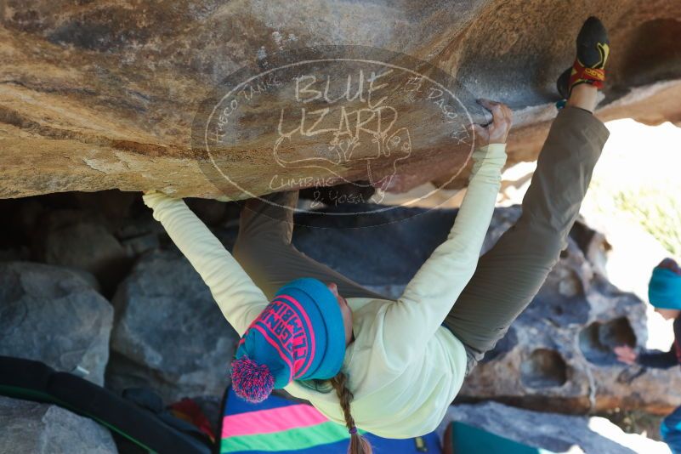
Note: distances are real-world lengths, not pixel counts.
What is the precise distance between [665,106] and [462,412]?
1.66 meters

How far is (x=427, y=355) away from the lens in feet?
4.95

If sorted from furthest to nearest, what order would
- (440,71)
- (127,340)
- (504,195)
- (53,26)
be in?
1. (504,195)
2. (127,340)
3. (440,71)
4. (53,26)

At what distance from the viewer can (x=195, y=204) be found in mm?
2881

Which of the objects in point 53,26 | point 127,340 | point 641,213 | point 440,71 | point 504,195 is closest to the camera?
point 53,26

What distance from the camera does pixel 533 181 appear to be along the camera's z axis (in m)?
1.81

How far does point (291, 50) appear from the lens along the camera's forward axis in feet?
3.83

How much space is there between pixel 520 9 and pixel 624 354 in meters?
1.84

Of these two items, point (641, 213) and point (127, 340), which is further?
point (641, 213)

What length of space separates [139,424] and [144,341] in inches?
29.2

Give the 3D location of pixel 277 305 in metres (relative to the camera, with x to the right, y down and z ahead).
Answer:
(-0.13, 0.16, 1.28)

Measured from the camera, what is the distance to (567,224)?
176cm

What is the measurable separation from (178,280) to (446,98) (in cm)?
169

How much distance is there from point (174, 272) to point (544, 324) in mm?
1751

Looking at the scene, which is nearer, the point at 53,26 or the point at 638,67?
the point at 53,26

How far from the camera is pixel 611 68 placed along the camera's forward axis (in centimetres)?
252

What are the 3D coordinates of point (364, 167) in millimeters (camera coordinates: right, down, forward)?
(72, -178, 1872)

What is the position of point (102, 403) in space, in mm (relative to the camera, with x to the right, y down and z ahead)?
(-767, 568, 2006)

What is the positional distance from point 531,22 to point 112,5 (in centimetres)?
150

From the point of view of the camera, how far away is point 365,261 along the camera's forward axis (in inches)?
122

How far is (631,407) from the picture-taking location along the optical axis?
121 inches

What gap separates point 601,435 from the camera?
285 cm
